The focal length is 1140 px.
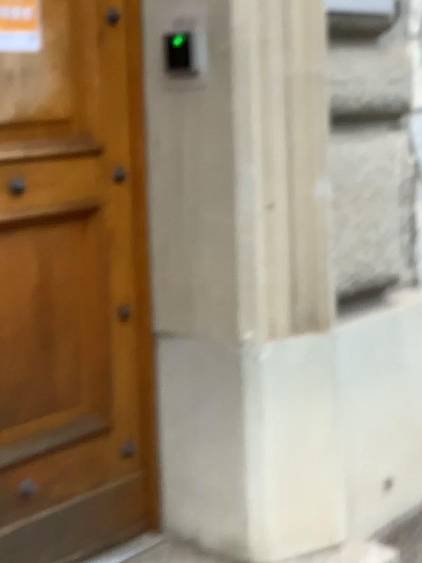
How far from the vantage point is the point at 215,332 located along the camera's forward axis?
286 cm

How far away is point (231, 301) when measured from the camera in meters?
2.79

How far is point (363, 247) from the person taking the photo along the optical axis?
10.7 ft

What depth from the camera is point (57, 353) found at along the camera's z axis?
2813 millimetres

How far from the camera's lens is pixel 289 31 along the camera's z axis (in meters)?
2.76

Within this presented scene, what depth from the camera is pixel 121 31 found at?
2842mm

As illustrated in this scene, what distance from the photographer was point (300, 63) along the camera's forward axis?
278 cm

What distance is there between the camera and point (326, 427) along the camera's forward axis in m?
3.06

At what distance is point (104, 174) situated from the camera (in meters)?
2.86
